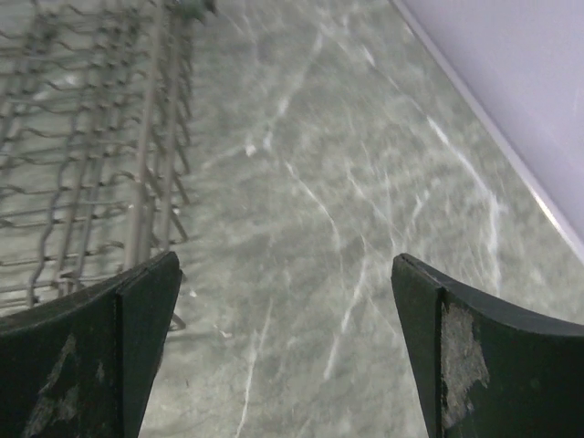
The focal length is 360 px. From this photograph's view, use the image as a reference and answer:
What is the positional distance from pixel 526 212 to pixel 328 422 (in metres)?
0.204

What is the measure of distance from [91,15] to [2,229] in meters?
0.259

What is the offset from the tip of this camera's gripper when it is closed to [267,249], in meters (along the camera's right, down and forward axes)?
(-0.018, 0.006, 0.100)

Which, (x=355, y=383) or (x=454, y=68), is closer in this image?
(x=355, y=383)

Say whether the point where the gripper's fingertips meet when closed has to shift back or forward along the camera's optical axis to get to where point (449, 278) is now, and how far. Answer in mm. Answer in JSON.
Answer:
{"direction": "back", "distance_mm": 38}

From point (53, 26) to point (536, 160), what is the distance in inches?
19.38

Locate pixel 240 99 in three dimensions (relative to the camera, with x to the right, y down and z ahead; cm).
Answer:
(-5.3, -10.5, 32.2)

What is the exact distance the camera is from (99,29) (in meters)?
0.370

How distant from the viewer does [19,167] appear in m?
0.282

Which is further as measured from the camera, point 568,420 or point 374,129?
point 374,129

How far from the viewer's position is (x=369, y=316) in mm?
226

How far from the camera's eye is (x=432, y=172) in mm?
283

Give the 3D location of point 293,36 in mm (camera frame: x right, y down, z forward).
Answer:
(-6, -185, 367)

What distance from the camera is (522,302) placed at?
231 millimetres

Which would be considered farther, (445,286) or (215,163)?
(215,163)

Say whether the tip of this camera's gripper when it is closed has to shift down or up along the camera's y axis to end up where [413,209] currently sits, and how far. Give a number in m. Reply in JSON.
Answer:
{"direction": "up", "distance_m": 0.022}

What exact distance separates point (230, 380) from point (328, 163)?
171mm

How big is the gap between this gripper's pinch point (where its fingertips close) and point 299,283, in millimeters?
92

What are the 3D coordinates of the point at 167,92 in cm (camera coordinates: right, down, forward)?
(-11.9, -11.2, 32.4)

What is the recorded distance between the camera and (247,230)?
25.7cm

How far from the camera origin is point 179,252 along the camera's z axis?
0.813 feet

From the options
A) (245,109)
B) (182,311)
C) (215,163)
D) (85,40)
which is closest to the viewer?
(182,311)

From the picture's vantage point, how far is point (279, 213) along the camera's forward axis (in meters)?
0.264

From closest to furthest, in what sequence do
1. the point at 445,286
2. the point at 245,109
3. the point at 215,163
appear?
the point at 445,286
the point at 215,163
the point at 245,109

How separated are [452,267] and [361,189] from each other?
0.085 metres

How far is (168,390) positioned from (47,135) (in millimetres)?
235

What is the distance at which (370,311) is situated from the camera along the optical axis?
0.228 meters
